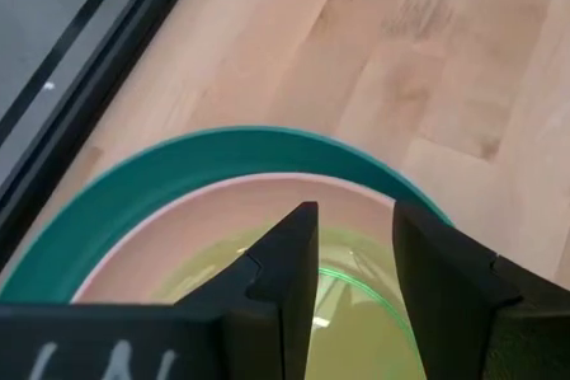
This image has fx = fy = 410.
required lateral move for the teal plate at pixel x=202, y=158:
Left.
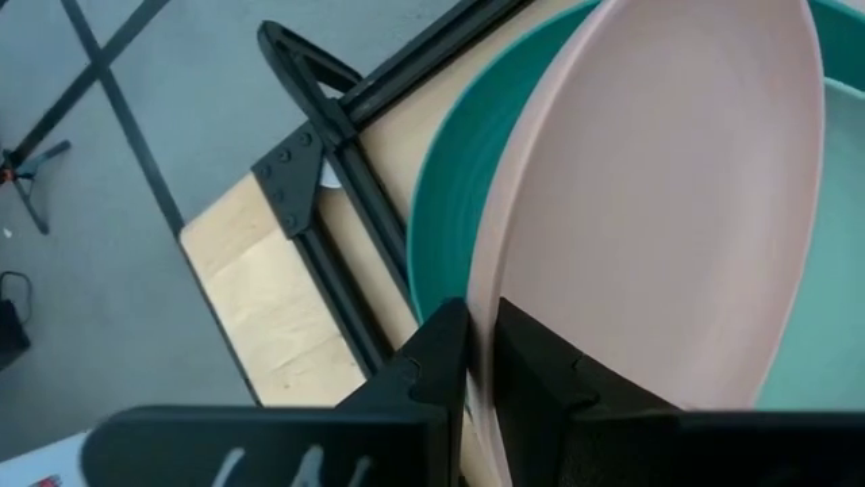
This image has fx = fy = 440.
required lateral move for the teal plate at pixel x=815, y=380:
Right.
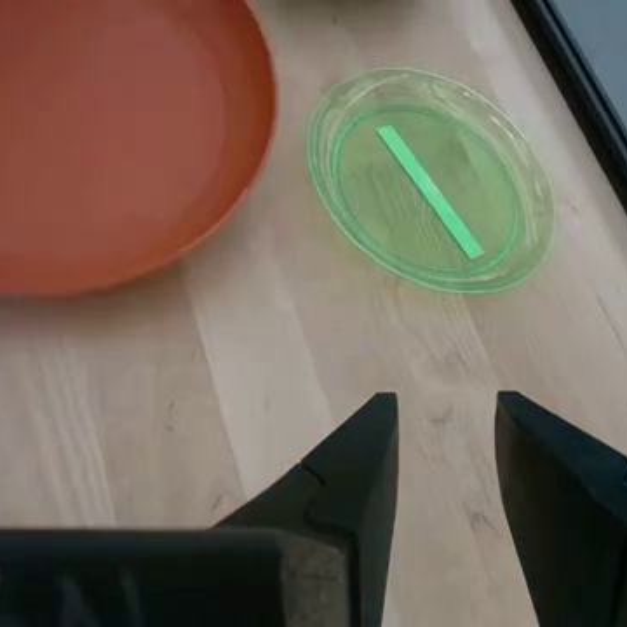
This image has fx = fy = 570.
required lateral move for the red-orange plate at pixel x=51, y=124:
Left.
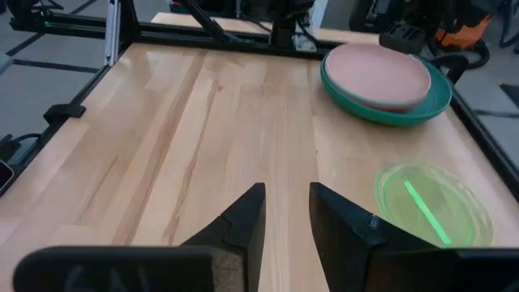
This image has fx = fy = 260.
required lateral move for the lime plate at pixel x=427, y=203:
Right.
